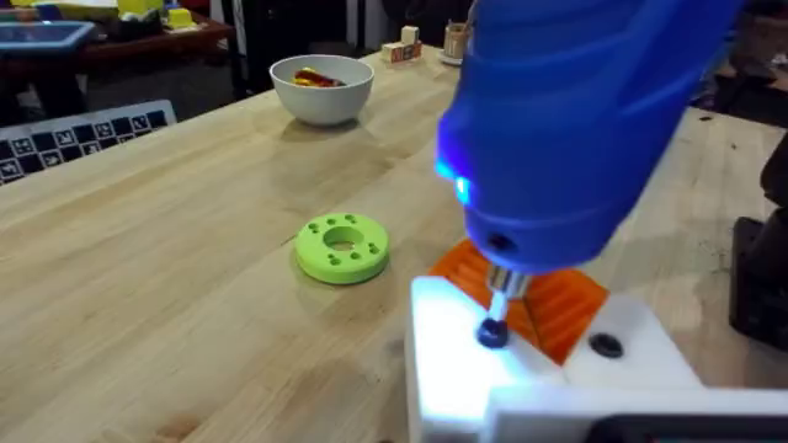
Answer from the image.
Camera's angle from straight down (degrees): 54 degrees
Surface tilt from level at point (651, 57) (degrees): 86 degrees
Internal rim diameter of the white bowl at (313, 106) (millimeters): 142 mm
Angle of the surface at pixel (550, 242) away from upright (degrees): 11 degrees
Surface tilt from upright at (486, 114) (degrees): 14 degrees
